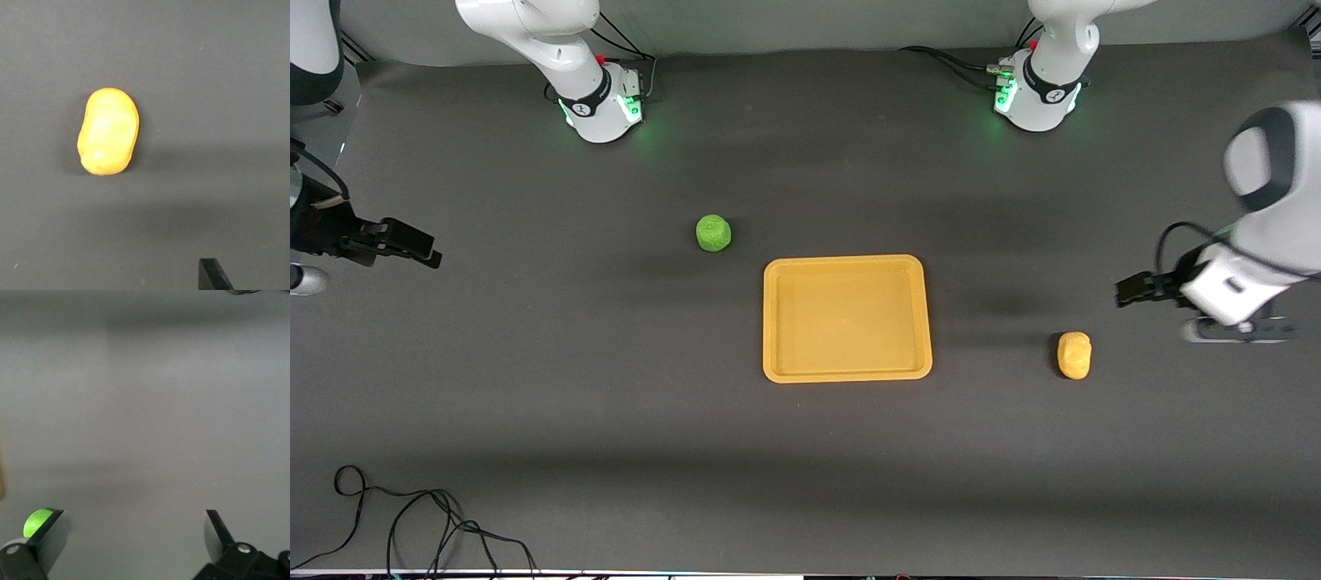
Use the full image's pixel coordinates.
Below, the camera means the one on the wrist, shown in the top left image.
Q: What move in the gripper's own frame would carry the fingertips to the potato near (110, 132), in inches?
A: right: 0.0 in, up: 2.4 in and forward: 8.0 in
